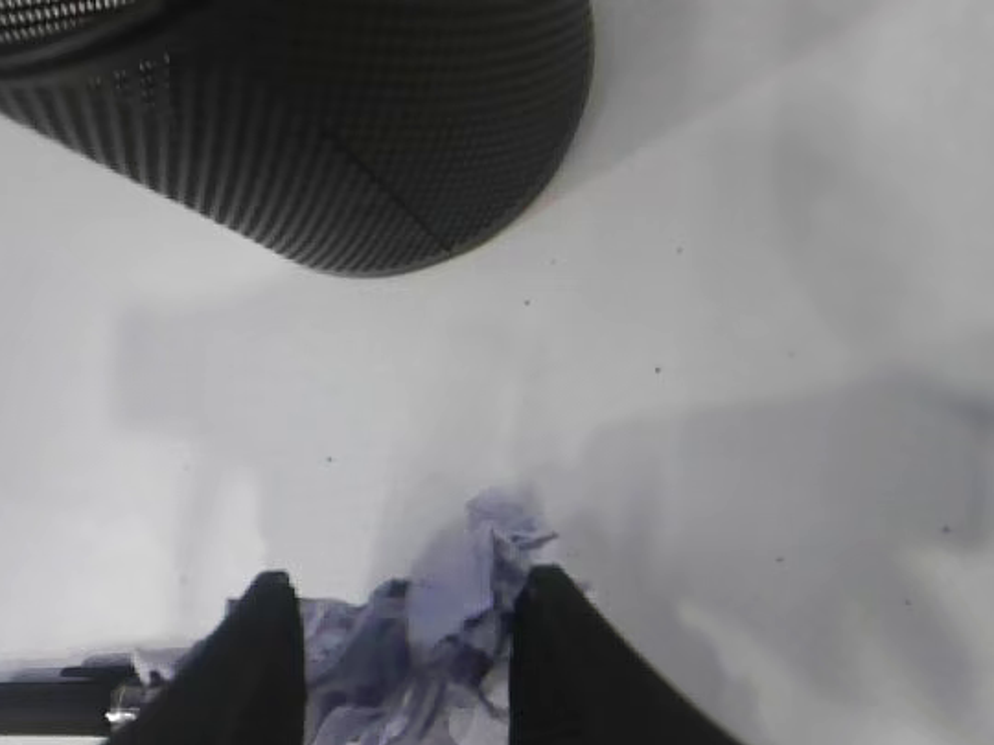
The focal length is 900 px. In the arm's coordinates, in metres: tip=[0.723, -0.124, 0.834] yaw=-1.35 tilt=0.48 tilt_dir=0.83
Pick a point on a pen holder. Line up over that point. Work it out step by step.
Pen holder: pixel (365, 137)
Going straight down, the gripper lands at: (465, 537)
Gap right in the image ~ 0.000 m
Gap up in the image ~ 0.058 m
Image right, in the arm's axes = (cos(yaw), sin(yaw)) = (cos(-1.35), sin(-1.35)) = (0.219, -0.976)
Image up, in the arm's axes = (-sin(yaw), cos(yaw)) = (0.976, 0.219)
Move = gap right * image right + gap up * image up = 0.000 * (0.219, -0.976) + 0.058 * (0.976, 0.219) = (0.057, 0.013) m
Target = tip + move = (0.723, -0.124) + (0.057, 0.013) = (0.780, -0.111) m
Length of the move = sqrt(0.057**2 + 0.013**2) = 0.058 m
Already lined up (within 0.02 m)? 0.058 >= 0.02, so no
